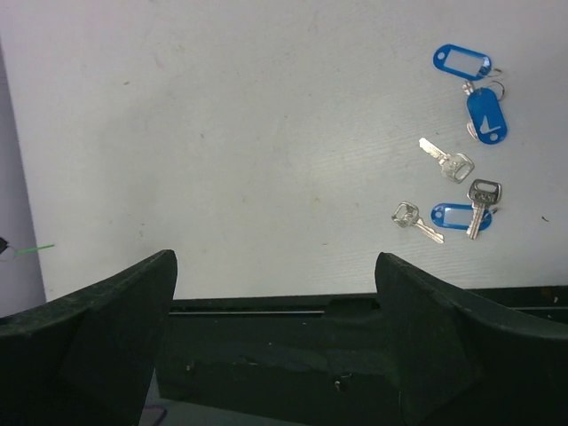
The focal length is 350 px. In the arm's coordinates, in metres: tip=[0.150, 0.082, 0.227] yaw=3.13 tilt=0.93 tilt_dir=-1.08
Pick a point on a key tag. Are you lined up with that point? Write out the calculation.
Key tag: at (454, 216)
Going straight down, the gripper lands at: (404, 213)
Offset right in the picture ~ 0.045 m
Offset up in the picture ~ 0.000 m
Picture right, in the arm's axes = (cos(yaw), sin(yaw)) = (cos(3.13), sin(3.13)) = (-1.000, 0.012)
Picture up, in the arm's axes = (-sin(yaw), cos(yaw)) = (-0.012, -1.000)
Move = offset right * picture right + offset up * picture up = 0.045 * (-1.000, 0.012) + 0.000 * (-0.012, -1.000) = (-0.045, 0.001) m
Goal = tip + move = (0.150, 0.082) + (-0.045, 0.001) = (0.105, 0.083) m
Distance to move = sqrt((-0.045)**2 + 0.001**2) = 0.045 m
Lined up (within 0.02 m)? 0.045 >= 0.02, so no
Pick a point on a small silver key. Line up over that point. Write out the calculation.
Small silver key: at (482, 197)
Going straight down, the gripper lands at: (404, 213)
Offset right in the picture ~ 0.067 m
Offset up in the picture ~ 0.018 m
Picture right, in the arm's axes = (cos(yaw), sin(yaw)) = (cos(3.13), sin(3.13)) = (-1.000, 0.012)
Picture up, in the arm's axes = (-sin(yaw), cos(yaw)) = (-0.012, -1.000)
Move = offset right * picture right + offset up * picture up = 0.067 * (-1.000, 0.012) + 0.018 * (-0.012, -1.000) = (-0.067, -0.017) m
Goal = tip + move = (0.150, 0.082) + (-0.067, -0.017) = (0.083, 0.065) m
Distance to move = sqrt((-0.067)**2 + (-0.017)**2) = 0.069 m
Lined up already (within 0.02 m)? 0.069 >= 0.02, so no
